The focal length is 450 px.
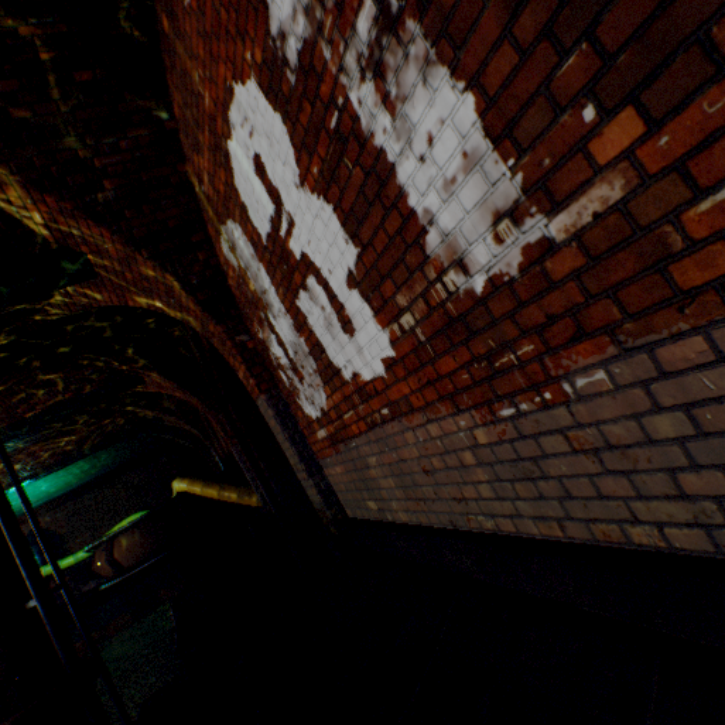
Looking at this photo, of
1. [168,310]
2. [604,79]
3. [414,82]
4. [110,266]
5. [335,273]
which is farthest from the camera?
[168,310]

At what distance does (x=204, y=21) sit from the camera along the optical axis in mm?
2630

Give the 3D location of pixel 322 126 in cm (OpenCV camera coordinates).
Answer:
(-18, -110, 207)

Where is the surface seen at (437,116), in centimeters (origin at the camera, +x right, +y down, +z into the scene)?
(25, -82, 148)

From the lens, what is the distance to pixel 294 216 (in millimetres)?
2741

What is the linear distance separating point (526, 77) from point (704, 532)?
4.57 feet

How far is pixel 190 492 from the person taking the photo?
12105 mm

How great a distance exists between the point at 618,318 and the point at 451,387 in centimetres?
94

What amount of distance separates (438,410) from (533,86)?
150 cm

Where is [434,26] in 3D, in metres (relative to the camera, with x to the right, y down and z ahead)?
(0.22, -1.02, 1.33)

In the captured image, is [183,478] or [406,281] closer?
[406,281]

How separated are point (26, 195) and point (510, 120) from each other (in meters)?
4.08

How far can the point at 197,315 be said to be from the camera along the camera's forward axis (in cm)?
494

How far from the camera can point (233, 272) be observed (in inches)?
174

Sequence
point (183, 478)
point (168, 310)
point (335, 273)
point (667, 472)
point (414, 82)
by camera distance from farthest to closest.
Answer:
point (183, 478) → point (168, 310) → point (335, 273) → point (414, 82) → point (667, 472)

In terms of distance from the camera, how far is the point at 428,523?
3040mm

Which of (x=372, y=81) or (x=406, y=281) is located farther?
(x=406, y=281)

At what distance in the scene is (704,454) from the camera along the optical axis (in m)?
1.21

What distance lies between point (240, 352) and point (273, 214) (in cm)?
211

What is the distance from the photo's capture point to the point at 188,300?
15.4 ft

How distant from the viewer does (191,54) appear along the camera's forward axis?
3.00m

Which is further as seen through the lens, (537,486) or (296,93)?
(296,93)

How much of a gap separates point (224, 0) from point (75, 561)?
808 inches
